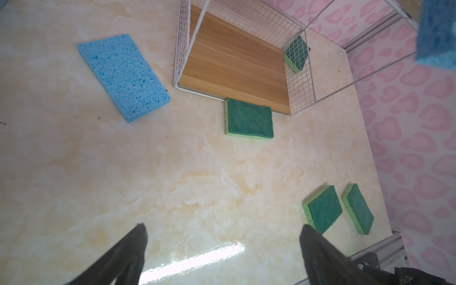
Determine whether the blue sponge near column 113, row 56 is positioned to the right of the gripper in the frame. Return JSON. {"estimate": false}
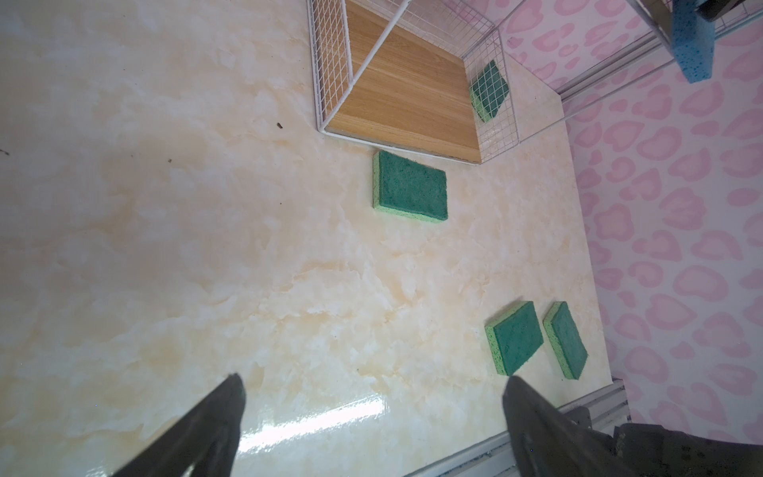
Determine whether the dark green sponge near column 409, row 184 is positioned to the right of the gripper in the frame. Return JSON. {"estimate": true}
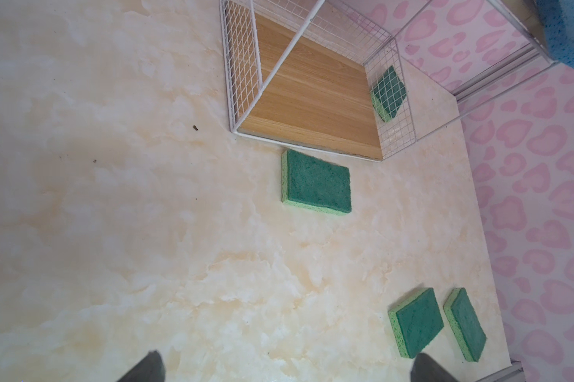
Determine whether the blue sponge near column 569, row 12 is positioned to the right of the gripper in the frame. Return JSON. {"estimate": true}
